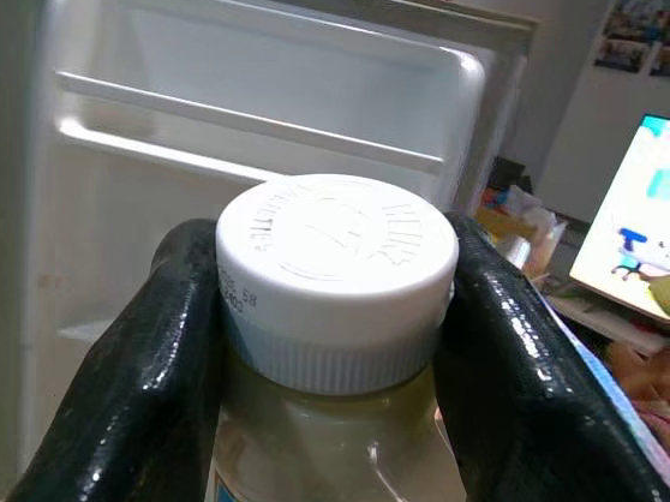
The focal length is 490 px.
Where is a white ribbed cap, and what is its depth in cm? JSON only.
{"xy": [338, 264], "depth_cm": 6.6}
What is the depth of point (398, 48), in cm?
40.0
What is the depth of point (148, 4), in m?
0.419
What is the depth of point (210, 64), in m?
0.432
